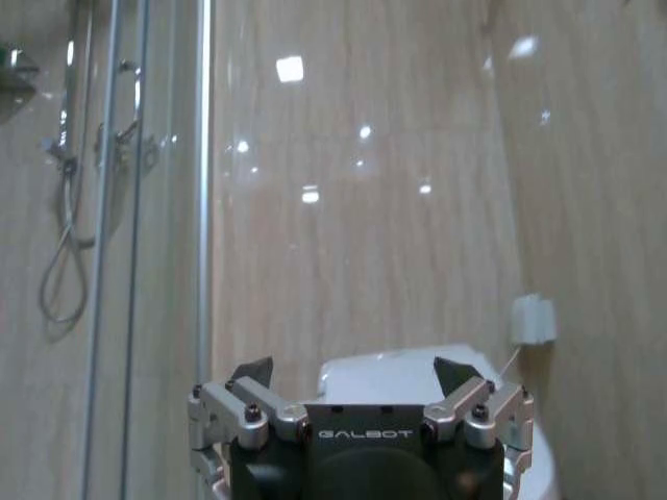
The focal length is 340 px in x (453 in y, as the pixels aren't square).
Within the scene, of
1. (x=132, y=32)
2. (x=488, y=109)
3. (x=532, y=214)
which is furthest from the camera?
(x=488, y=109)

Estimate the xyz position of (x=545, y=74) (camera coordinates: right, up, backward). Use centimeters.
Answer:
(58.5, 37.5, -94.9)

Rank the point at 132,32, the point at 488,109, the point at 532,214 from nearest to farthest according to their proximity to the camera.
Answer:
the point at 132,32 → the point at 532,214 → the point at 488,109

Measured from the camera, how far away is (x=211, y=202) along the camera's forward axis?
3.795 ft

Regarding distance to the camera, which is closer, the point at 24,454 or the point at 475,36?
the point at 24,454

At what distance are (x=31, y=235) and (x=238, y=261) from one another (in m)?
0.690

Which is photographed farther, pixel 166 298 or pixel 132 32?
pixel 166 298

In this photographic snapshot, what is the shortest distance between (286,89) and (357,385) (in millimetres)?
879

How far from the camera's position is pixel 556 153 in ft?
3.016

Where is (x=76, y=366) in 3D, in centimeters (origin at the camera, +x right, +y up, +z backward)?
(-80.8, -26.5, -103.0)

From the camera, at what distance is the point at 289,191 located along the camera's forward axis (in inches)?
46.01

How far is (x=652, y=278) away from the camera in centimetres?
65.1

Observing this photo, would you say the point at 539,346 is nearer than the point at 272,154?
Yes

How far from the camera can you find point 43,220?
3.689 feet

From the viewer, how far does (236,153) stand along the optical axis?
119.3cm

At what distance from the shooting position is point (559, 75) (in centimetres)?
89.6

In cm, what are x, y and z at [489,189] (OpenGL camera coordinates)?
(52.2, 16.3, -116.5)

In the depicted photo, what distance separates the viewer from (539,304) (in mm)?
951

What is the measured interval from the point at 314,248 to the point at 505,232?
0.646 metres

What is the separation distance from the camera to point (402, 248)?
1.130m

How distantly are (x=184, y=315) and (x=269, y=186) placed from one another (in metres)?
0.419

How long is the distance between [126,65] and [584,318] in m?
1.207

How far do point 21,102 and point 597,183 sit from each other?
1815 millimetres
